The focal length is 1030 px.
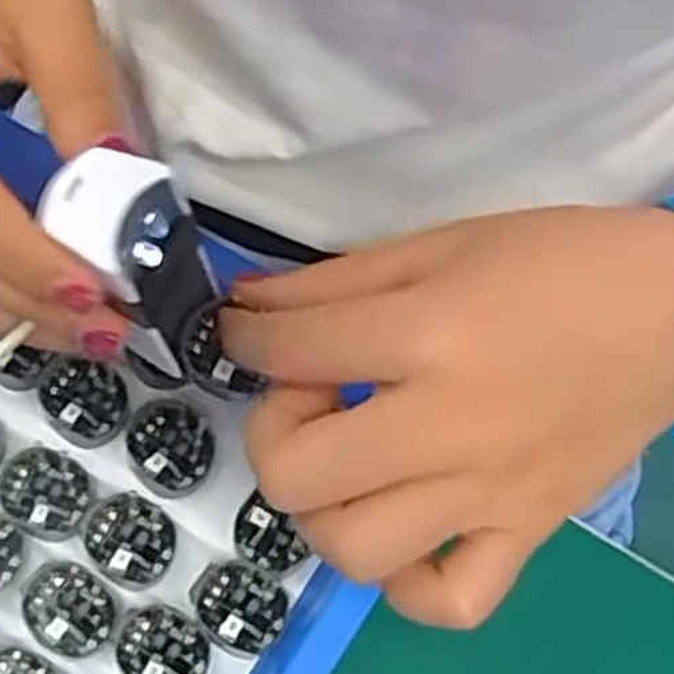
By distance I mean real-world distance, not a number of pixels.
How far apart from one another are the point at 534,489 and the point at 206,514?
0.11m

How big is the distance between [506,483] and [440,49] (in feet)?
0.32

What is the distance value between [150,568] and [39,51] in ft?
0.47

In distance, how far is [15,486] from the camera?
30.0 cm

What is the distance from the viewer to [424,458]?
9.27 inches

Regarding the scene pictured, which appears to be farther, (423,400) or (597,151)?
(597,151)

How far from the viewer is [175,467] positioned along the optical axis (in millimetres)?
310

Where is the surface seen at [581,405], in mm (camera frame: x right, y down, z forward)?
(55, 17, 246)

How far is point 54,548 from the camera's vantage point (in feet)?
0.99

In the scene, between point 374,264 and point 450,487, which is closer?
point 450,487

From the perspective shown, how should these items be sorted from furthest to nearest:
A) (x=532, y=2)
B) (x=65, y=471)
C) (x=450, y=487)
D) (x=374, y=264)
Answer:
1. (x=65, y=471)
2. (x=374, y=264)
3. (x=450, y=487)
4. (x=532, y=2)

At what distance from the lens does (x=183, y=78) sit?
0.29 meters

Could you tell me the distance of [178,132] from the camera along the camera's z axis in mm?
293

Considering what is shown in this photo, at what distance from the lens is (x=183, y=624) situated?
0.29 m

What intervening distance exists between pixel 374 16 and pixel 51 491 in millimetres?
160

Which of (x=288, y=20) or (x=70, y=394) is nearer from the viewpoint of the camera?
(x=288, y=20)

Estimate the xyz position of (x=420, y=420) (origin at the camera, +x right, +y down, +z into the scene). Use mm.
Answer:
(18, 19, 235)

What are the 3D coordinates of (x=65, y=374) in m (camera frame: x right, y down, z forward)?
(-0.085, 0.011, 0.317)

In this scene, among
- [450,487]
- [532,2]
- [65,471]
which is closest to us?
[532,2]

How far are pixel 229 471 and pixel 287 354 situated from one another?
0.08 m

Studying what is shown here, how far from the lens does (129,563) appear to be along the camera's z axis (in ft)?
0.97

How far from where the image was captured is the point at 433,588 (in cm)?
24.1

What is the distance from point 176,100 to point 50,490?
11.8cm
